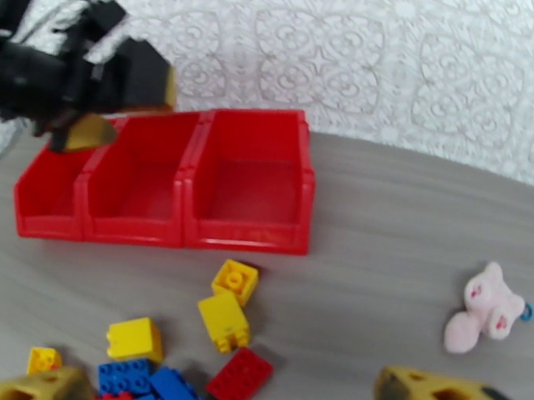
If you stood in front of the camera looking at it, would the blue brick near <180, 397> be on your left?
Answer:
No
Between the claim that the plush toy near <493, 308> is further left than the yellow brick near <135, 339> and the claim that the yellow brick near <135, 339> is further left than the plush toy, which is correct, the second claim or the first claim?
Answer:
The second claim
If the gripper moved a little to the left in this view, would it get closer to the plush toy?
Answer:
No
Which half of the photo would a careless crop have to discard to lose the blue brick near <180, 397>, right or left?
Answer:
Left
